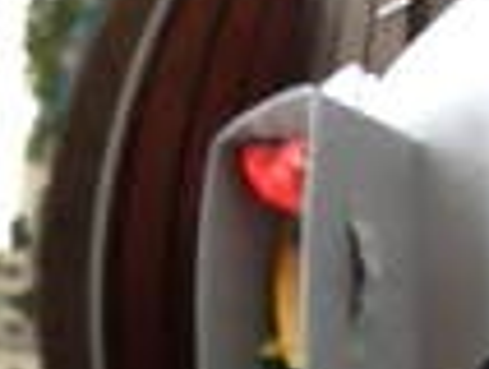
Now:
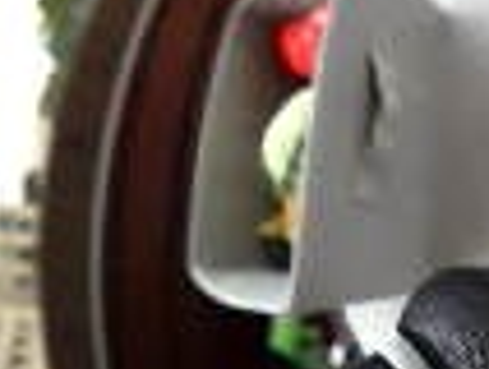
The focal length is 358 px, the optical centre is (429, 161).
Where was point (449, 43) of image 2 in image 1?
[423, 180]
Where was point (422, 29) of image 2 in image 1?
[396, 171]
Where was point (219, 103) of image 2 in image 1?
[209, 242]
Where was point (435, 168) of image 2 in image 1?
[418, 302]
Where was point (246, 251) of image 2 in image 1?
out of view
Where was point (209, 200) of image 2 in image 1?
[211, 333]
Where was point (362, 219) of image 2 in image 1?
out of view
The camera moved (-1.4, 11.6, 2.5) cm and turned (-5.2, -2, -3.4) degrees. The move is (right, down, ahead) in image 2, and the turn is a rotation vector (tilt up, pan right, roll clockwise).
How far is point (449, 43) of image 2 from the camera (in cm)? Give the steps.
Same point in image 1: (423, 180)
Lens distortion: small
With the camera's turn undone = (423, 180) rotated by (5.2, 2, 3.4) degrees = (435, 147)
Shift in y = 147 - 43 = 104 px
Pixels from centre = 147 - 161 = -14 px
Depth = (focal length * move down - pixels from centre * move ahead) / shift = (358 * 11.6 - (-14) * 2.5) / 104 = (4152.8 - (-35)) / 104 = 4187.8 / 104 = 40.3 cm
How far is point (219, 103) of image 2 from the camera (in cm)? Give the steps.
Same point in image 1: (209, 242)
Lens distortion: too large to triangulate
Depth: about 37.9 cm
